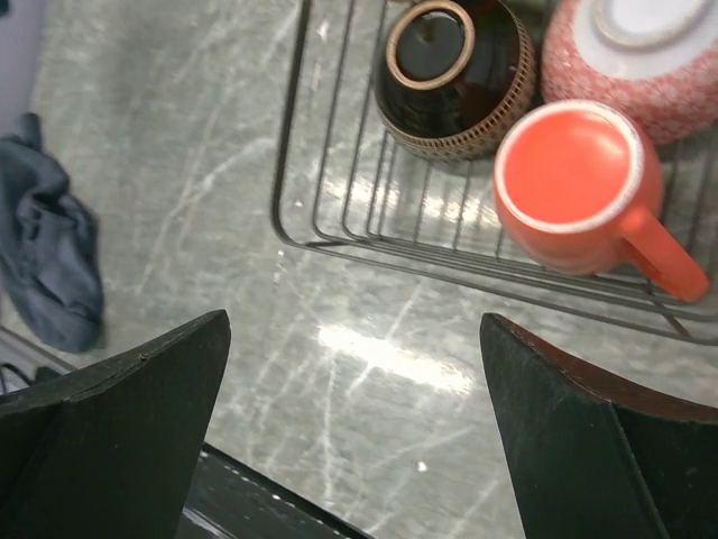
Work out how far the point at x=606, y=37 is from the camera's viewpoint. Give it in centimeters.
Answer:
22.4 centimeters
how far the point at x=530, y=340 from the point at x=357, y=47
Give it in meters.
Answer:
0.345 meters
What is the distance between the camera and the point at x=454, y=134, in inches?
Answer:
10.9 inches
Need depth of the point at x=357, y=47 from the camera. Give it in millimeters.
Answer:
382 millimeters
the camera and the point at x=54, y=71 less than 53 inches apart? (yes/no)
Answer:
yes
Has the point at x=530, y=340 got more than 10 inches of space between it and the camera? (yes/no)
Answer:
no
